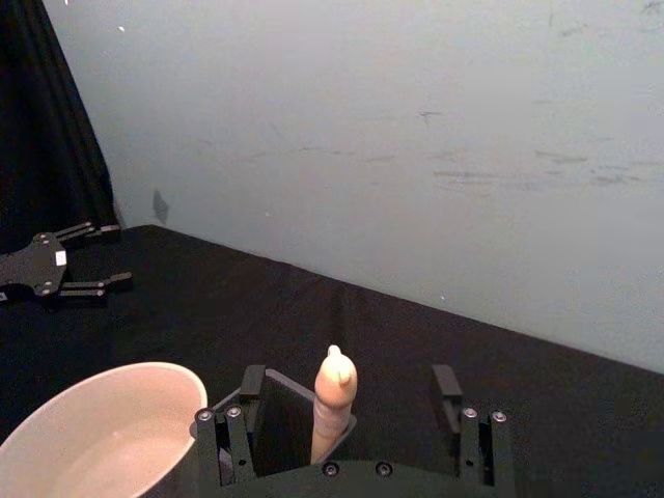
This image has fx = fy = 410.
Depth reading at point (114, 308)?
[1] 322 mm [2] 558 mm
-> 2
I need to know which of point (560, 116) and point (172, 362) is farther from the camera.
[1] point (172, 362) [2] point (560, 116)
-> 1
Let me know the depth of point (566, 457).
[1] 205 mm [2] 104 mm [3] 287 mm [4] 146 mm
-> 3
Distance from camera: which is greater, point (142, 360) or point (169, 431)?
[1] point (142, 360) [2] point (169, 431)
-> 1
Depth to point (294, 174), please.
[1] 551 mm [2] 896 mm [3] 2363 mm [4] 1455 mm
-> 1
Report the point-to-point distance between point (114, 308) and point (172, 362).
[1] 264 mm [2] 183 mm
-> 2
